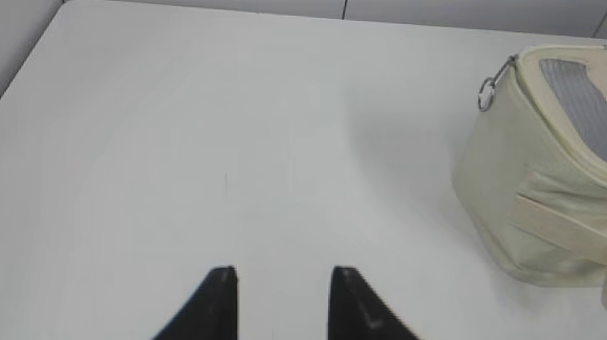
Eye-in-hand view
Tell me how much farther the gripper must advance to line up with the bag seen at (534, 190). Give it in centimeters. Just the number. 20.3
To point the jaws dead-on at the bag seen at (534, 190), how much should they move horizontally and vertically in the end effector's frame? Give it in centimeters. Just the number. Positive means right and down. +16.2, +5.9
